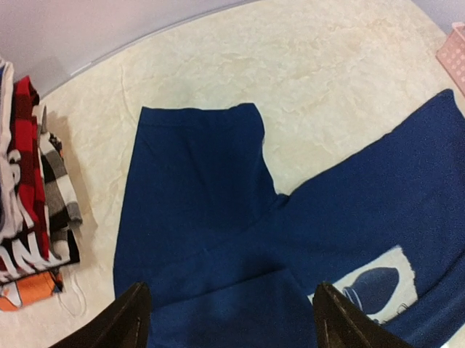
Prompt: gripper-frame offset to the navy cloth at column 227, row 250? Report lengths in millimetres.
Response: 5 left; 98 down; 133 forward

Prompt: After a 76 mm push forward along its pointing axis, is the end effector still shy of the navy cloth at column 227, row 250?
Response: Yes.

